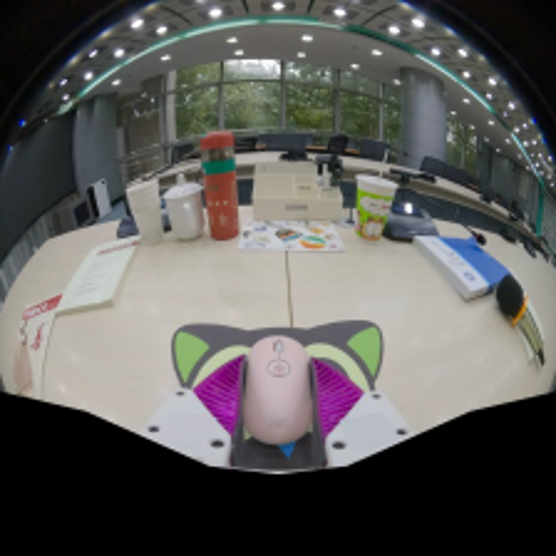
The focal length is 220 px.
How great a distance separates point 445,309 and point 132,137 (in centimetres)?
594.6

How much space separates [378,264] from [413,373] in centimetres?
22.4

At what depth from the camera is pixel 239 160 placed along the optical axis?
1.523m

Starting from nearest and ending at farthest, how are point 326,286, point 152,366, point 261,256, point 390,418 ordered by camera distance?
1. point 390,418
2. point 152,366
3. point 326,286
4. point 261,256

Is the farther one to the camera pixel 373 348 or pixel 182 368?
pixel 373 348

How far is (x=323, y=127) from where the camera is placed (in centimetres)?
421.3

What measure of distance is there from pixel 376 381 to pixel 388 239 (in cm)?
35.8

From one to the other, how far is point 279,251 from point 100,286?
352 millimetres

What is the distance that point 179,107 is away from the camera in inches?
134.48

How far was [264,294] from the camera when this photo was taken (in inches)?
12.15

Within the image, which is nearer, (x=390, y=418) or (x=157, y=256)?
(x=390, y=418)

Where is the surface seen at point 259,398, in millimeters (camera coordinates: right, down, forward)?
(-12, 74, 118)

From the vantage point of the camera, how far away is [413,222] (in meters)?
0.455

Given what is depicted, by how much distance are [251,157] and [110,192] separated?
4.071m

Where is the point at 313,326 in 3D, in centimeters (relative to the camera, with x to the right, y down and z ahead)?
(4.4, 6.1, 26.1)

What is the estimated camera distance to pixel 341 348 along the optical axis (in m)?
0.232

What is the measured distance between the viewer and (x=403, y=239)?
1.458 feet

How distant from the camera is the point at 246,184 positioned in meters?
1.565

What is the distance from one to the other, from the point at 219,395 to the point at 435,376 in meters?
0.245

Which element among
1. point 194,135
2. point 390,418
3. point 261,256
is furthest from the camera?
point 194,135

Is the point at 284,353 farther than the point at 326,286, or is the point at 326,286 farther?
the point at 326,286

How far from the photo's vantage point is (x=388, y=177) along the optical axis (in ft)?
4.560

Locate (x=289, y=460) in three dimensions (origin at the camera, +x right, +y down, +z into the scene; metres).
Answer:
(0.009, 0.157, 0.134)
